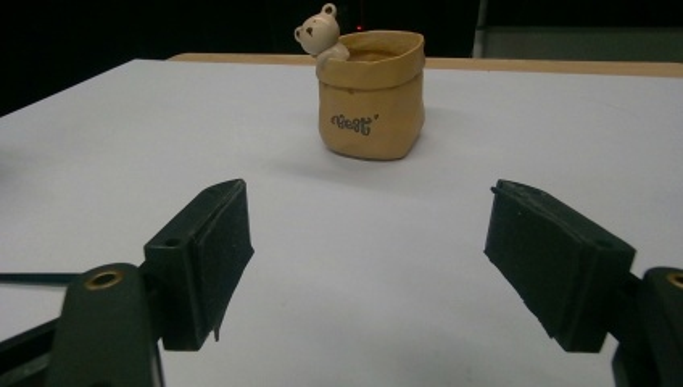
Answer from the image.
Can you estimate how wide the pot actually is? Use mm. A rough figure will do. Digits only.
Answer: 74
